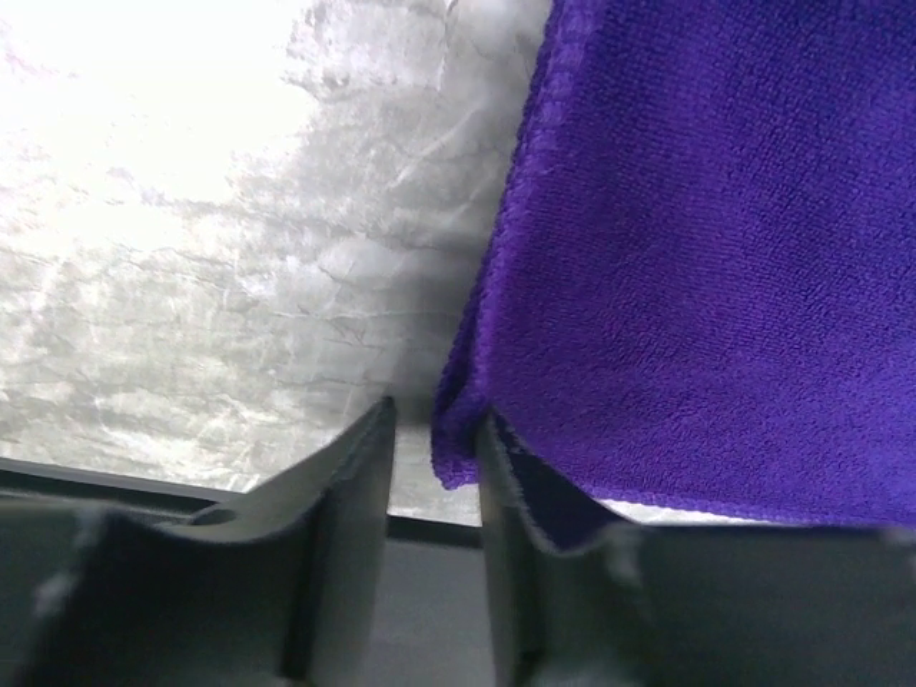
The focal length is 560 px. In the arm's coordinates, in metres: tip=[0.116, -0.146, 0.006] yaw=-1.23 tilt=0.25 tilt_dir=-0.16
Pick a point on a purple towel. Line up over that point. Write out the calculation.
Purple towel: at (689, 328)
Going straight down, the gripper lands at: (433, 413)
Error right in the image ≈ 0.061 m
Error up in the image ≈ 0.028 m
Image right, in the arm's axes = (cos(yaw), sin(yaw)) = (cos(-1.23), sin(-1.23)) = (0.334, -0.942)
Image up, in the arm's axes = (-sin(yaw), cos(yaw)) = (0.942, 0.334)
Move = error right × image right + error up × image up = 0.061 × (0.334, -0.942) + 0.028 × (0.942, 0.334) = (0.047, -0.048) m
Target = tip + move = (0.116, -0.146) + (0.047, -0.048) = (0.163, -0.194) m
Distance to move = √(0.047² + (-0.048)²) = 0.067 m
Lined up already (within 0.02 m)? 0.067 ≥ 0.02, so no
